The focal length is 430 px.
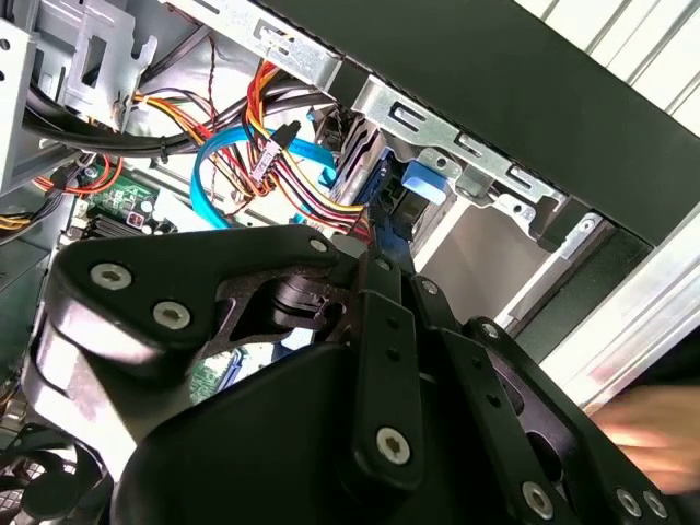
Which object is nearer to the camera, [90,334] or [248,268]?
[90,334]

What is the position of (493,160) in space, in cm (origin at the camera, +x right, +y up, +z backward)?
(5.0, 3.4, -14.7)

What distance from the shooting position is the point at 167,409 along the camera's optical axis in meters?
0.068

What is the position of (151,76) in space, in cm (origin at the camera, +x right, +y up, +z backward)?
(-12.8, 12.0, -27.9)

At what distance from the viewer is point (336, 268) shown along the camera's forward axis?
11.7 cm

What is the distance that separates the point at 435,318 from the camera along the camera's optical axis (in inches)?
4.43

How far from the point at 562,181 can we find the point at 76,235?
0.309 meters

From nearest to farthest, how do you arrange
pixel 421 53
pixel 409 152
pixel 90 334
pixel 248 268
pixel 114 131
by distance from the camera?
pixel 90 334 → pixel 248 268 → pixel 421 53 → pixel 409 152 → pixel 114 131

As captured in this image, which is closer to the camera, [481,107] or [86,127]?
[481,107]

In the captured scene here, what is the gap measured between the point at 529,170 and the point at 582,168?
0.055 feet

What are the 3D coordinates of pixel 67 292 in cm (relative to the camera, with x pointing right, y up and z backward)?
(-4.3, -0.5, -6.5)

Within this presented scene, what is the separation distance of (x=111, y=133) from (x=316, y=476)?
0.781 feet

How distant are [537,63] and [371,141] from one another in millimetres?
88

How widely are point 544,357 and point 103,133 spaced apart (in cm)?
24.7

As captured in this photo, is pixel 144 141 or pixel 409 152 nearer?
pixel 409 152

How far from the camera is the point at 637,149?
0.141 m

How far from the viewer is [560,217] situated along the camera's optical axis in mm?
158

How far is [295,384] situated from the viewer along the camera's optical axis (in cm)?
7.5

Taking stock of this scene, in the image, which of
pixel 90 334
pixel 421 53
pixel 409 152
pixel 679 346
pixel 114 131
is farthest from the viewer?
pixel 679 346

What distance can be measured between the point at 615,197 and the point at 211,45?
0.249 metres

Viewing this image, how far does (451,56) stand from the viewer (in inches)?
5.04

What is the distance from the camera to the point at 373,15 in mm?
123

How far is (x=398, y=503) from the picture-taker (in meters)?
0.061
